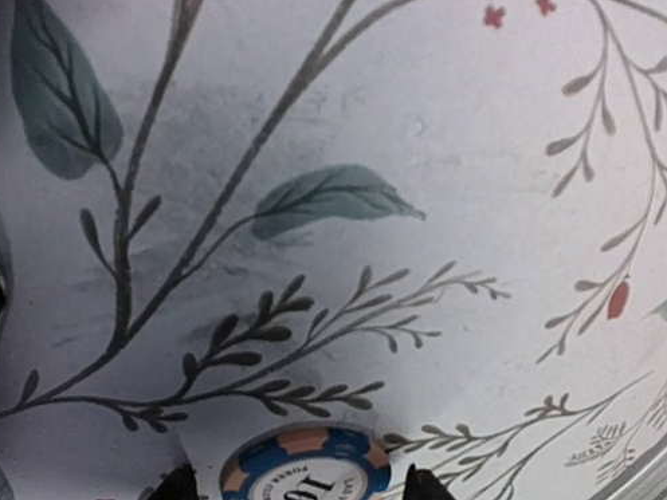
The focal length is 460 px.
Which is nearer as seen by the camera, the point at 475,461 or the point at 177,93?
the point at 177,93

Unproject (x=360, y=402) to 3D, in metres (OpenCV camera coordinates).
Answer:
(0.006, 0.031, 0.089)

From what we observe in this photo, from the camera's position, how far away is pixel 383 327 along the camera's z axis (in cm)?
8.1

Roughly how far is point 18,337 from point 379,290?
0.212 ft

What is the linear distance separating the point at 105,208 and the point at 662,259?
120mm

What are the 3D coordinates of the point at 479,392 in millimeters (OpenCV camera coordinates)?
(33, 32, 96)

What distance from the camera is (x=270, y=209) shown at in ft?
0.220

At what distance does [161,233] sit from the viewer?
0.065 meters

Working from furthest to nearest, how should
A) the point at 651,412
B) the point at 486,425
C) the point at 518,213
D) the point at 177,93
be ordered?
the point at 651,412, the point at 486,425, the point at 518,213, the point at 177,93

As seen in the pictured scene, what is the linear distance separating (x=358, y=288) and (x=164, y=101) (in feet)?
0.141

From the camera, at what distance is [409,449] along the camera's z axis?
0.100 meters

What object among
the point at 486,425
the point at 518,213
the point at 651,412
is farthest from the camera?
the point at 651,412

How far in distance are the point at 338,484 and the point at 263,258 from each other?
6.1 cm

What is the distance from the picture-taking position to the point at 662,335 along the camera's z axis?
108 millimetres

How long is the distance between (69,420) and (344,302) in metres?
0.060

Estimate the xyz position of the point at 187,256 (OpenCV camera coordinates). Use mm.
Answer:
(-22, 1, 67)

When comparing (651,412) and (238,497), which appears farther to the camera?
(651,412)

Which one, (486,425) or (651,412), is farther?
(651,412)

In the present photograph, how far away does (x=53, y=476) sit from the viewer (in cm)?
8.2

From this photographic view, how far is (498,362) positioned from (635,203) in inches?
1.80

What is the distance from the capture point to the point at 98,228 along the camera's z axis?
0.203 ft

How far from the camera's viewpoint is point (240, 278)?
0.232ft

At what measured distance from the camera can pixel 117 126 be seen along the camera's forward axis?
5.6cm
